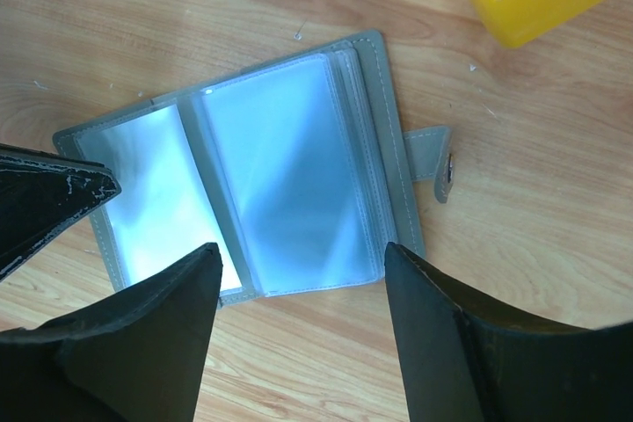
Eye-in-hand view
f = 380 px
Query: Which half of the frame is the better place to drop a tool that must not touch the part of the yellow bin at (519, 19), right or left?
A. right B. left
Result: B
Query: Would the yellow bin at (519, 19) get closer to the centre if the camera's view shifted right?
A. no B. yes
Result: B
